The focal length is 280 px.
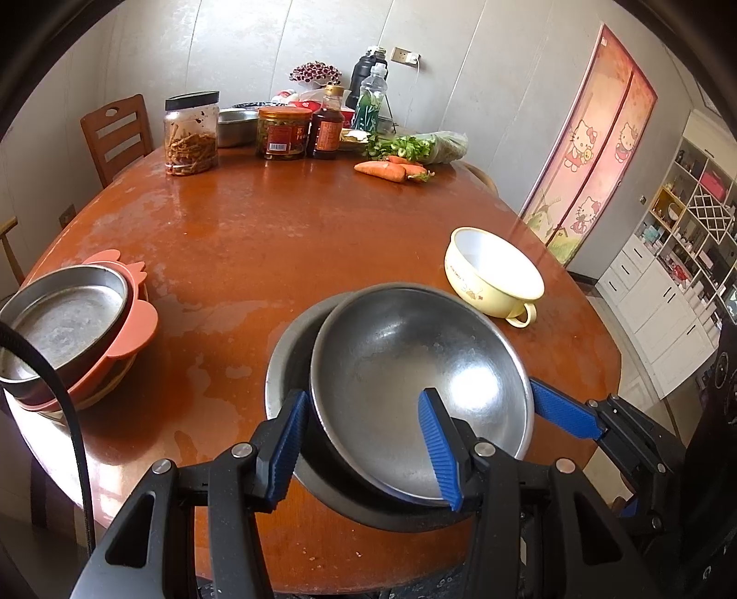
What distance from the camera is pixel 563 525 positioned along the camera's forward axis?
4.3cm

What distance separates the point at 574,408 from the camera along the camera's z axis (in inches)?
4.67

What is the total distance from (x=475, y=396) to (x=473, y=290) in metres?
0.119

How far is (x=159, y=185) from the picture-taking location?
12.47 inches

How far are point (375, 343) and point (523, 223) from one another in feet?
1.810

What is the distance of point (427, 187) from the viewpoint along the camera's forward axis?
0.492 m

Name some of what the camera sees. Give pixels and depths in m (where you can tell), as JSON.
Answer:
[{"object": "steel plate", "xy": [69, 318]}, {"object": "wooden chair", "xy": [117, 132]}, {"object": "steel bowl", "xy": [414, 360], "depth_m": 0.167}, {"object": "handle", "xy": [529, 315], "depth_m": 0.232}, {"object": "pink plate", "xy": [139, 318], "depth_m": 0.127}, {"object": "steel basin", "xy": [235, 125], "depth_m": 0.413}]

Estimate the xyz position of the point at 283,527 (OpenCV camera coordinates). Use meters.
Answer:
(-0.044, 0.110, 0.118)

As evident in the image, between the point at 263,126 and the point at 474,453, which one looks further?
the point at 263,126

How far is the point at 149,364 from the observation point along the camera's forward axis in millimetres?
155

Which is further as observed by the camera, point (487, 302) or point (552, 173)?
point (552, 173)

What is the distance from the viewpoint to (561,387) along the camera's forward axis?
0.232 meters

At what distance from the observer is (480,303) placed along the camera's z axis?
0.249 metres

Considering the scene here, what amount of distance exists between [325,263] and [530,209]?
1.840 metres

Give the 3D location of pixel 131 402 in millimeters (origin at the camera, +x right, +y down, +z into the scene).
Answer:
(-154, 53, 134)

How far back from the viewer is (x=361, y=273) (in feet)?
0.878

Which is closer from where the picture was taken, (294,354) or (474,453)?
(474,453)

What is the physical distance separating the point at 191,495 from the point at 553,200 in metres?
2.161
